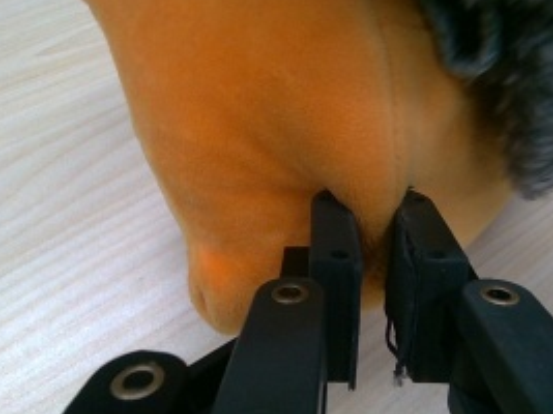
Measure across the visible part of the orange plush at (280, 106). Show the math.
Real size ≈ 8.0 cm
Opposite edges: (147, 157), (434, 48)
Size in pixels = √((434 - 147)² + (157 - 48)²) = 307 px
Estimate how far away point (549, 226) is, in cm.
18.6
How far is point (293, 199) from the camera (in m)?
0.10
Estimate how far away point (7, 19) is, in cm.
23.3
